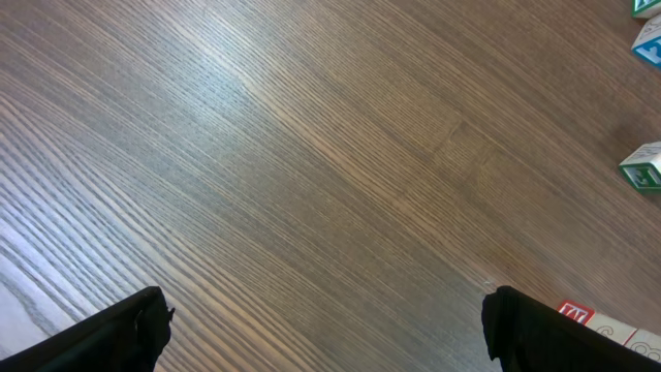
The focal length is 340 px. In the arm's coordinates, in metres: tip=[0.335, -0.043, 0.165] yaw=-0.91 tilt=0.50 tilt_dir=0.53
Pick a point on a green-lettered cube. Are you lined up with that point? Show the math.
Green-lettered cube: pixel (641, 165)
Going straight down, the gripper lands at: (315, 236)
Offset right in the image ≈ 0.265 m
Offset up in the image ≈ 0.060 m
Image right, in the arm's axes = (cos(yaw), sin(yaw)) = (cos(-0.91), sin(-0.91)) = (0.614, -0.790)
Image up, in the arm's axes = (-sin(yaw), cos(yaw)) = (0.790, 0.614)
Move = offset right * image right + offset up * image up = 0.265 * (0.614, -0.790) + 0.060 * (0.790, 0.614) = (0.210, -0.173) m
New position = tip + move = (0.335, -0.043) + (0.210, -0.173) = (0.545, -0.216) m
Distance to move = sqrt(0.210^2 + (-0.173)^2) = 0.272 m
Lined up (within 0.02 m)? 0.272 >= 0.02, so no
